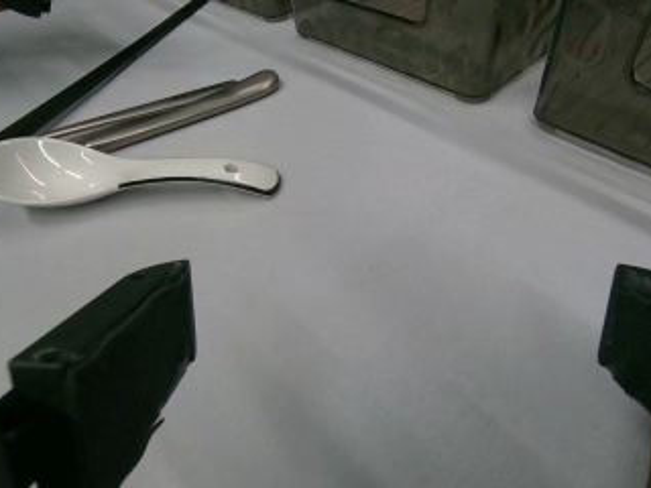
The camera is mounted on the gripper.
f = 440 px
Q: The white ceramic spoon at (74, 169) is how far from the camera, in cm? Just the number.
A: 20.6
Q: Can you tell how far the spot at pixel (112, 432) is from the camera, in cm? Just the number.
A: 6.3
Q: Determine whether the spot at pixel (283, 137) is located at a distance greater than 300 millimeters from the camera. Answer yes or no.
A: no
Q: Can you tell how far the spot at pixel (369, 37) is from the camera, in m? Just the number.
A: 0.246
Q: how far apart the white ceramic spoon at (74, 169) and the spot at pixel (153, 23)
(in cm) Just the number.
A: 19.0
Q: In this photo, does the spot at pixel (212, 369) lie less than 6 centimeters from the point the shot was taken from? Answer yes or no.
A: no
